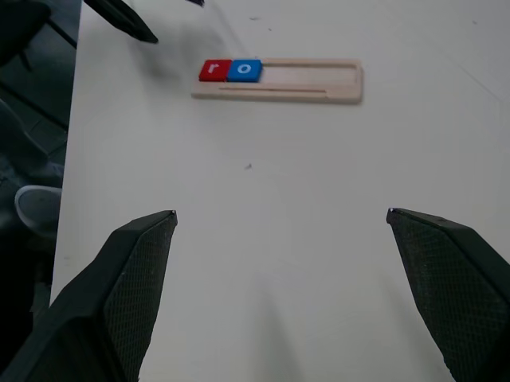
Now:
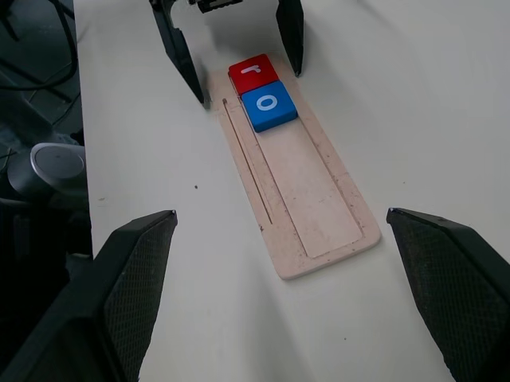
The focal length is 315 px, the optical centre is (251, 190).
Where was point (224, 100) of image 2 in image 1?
moved
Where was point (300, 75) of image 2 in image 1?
moved
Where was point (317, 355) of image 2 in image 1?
out of view
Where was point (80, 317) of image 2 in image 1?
on the gripper
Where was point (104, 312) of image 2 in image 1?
on the gripper
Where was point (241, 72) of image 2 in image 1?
moved
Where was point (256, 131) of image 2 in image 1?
moved
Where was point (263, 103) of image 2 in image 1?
moved
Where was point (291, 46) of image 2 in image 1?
moved
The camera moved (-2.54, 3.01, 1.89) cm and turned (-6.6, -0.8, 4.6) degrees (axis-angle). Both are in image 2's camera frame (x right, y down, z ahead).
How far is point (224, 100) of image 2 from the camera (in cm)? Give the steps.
In image 1: it moved, so can't triangulate
Depth: about 23.7 cm
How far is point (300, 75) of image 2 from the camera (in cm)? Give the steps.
In image 1: it moved, so can't triangulate
Depth: about 22.7 cm
